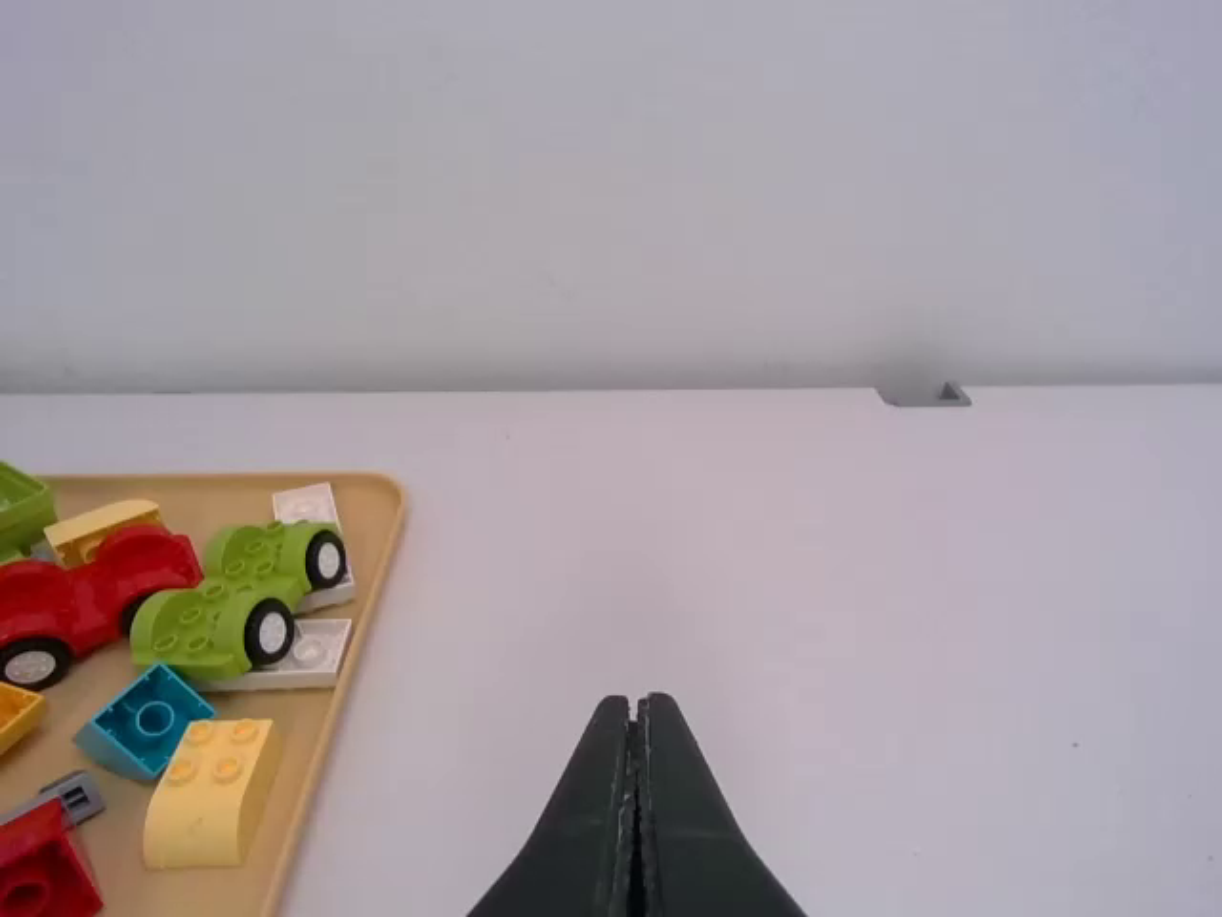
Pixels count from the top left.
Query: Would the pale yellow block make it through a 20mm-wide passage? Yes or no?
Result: no
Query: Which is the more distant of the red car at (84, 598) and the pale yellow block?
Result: the red car
